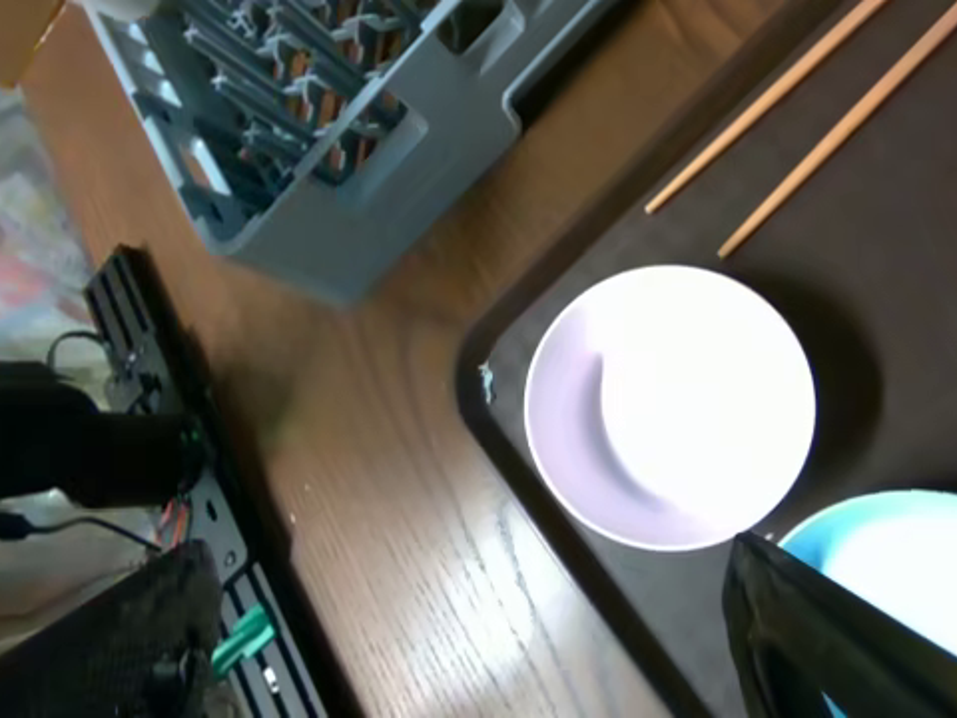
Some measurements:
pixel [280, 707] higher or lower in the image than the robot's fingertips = lower
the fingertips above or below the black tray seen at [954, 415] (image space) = below
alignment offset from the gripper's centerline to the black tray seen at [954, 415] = 19.8 cm to the right, 5.7 cm down
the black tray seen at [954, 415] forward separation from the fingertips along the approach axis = 15.4 cm
